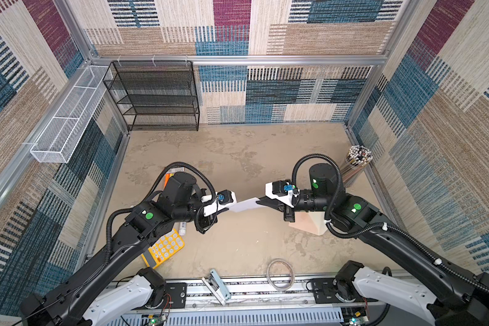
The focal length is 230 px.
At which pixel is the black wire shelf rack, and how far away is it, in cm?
(149, 95), 111.7 cm
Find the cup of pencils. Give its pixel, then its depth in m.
(358, 156), 0.862 m
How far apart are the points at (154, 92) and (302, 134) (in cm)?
75.5
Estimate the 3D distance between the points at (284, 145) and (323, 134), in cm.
21.6
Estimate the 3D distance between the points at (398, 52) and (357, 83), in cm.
20.0
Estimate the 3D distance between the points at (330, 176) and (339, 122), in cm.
83.2
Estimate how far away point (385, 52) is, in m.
0.937
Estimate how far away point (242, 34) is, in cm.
89.7
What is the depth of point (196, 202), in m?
0.611
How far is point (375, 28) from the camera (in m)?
0.885
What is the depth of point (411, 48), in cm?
83.6
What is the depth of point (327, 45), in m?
0.940
